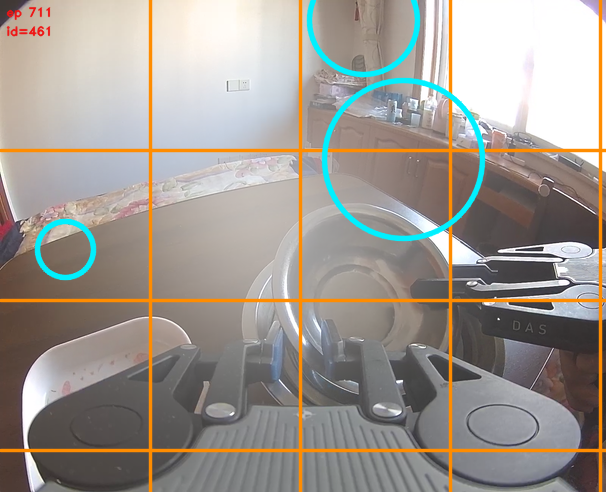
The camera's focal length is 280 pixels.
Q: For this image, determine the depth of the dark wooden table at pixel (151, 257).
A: 28.7 cm
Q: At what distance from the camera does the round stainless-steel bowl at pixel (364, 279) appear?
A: 20.6 cm
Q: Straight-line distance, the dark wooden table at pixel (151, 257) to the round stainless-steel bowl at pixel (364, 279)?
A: 23.4 cm
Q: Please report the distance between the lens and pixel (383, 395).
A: 6.6 cm
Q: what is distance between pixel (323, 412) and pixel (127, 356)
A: 17.8 cm
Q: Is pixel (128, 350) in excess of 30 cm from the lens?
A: no
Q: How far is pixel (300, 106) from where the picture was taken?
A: 200.2 cm
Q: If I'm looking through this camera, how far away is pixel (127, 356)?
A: 17.0 cm
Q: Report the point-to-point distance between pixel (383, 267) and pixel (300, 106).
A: 218.8 cm
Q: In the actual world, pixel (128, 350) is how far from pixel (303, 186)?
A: 36.6 cm
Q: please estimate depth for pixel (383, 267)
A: 20.7 cm
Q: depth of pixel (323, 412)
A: 6.0 cm
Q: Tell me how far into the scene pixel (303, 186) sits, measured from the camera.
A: 45.7 cm
